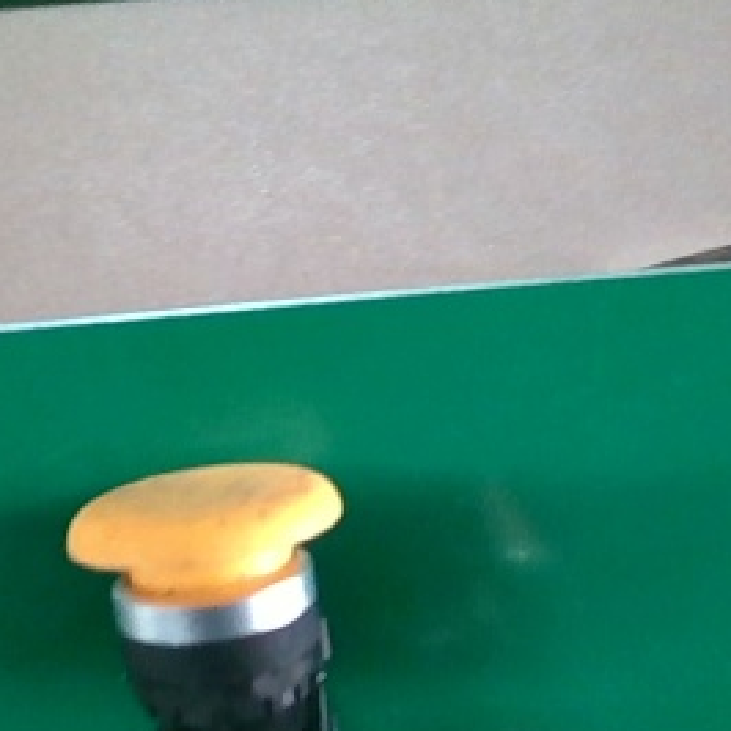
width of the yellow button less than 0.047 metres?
Yep.

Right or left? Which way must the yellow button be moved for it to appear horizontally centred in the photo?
right

